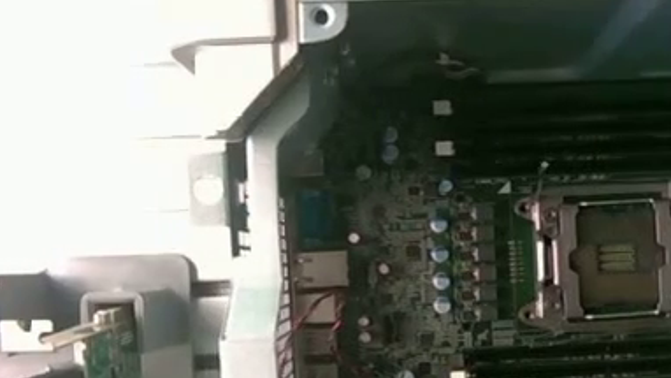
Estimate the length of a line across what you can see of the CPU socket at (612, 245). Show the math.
True size ≈ 7.6 cm
Edges: (610, 185), (615, 331)
Size in pixels = √((615 − 610)² + (331 − 185)²) = 146 px
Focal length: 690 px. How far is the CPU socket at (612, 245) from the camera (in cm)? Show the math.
Distance = focal length × true size ÷ size in pixels = 690 × 7.6 ÷ 146 = 35.9 cm
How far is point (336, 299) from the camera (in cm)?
33.2
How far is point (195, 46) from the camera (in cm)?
20.9
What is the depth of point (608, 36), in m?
0.290
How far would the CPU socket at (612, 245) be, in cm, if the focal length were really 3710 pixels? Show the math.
Distance = focal length × true size ÷ size in pixels = 3710 × 7.6 ÷ 146 = 193.1 cm
